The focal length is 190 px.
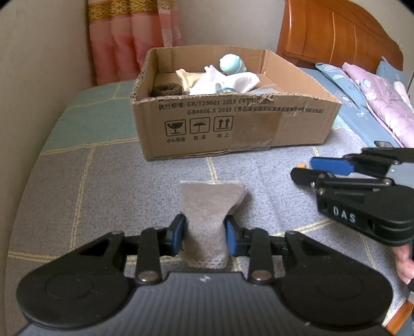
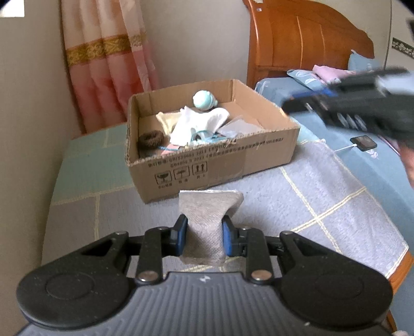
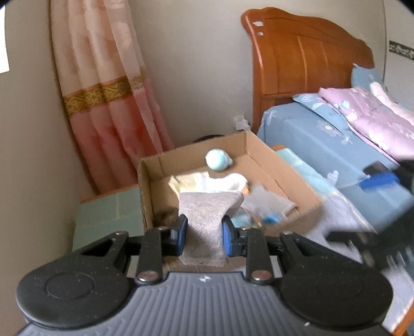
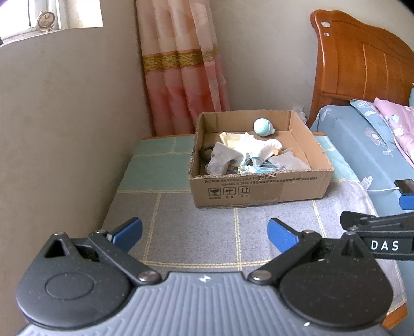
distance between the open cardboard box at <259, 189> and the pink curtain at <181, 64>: 58 centimetres
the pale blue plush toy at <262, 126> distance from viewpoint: 46 centimetres
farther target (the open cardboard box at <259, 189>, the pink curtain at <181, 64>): the pink curtain
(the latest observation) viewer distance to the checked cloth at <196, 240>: 30 centimetres
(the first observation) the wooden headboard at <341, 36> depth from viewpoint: 76 centimetres
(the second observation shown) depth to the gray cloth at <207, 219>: 14 centimetres
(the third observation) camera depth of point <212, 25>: 84 centimetres
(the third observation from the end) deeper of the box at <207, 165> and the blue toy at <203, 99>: the blue toy
